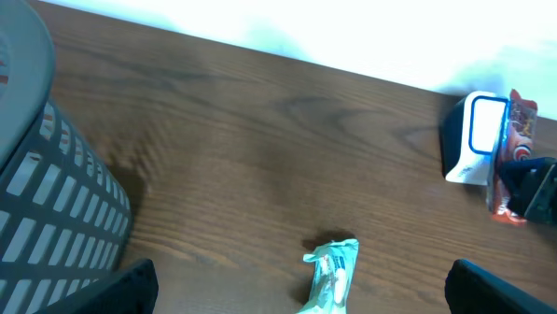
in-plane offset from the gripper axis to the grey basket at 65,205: left: 17.6 cm, then down: 5.2 cm
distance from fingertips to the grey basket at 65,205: 21.9 cm
